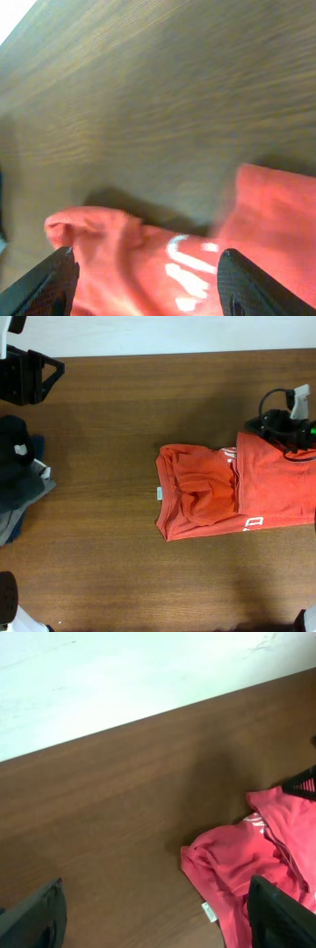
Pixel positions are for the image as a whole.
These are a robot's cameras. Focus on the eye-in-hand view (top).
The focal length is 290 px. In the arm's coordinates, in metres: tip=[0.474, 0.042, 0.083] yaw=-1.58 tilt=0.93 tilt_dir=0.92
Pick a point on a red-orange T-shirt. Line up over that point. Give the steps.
Red-orange T-shirt: at (290, 237)
Going straight down, the gripper lands at: (250, 234)
Gap right in the image ≈ 0.018 m
Gap up in the image ≈ 0.001 m
Image right, in the arm's axes = (cos(yaw), sin(yaw)) = (cos(-1.58), sin(-1.58)) = (-0.009, -1.000)
Image up, in the arm's axes = (-sin(yaw), cos(yaw)) = (1.000, -0.009)
Move = gap right × image right + gap up × image up = 0.018 × (-0.009, -1.000) + 0.001 × (1.000, -0.009) = (0.001, -0.018) m
New position = tip + move = (0.474, 0.042) + (0.001, -0.018) = (0.475, 0.024) m
Distance to move = √(0.001² + (-0.018)²) = 0.018 m
Already lined up (within 0.02 m)? 0.018 < 0.02, so yes
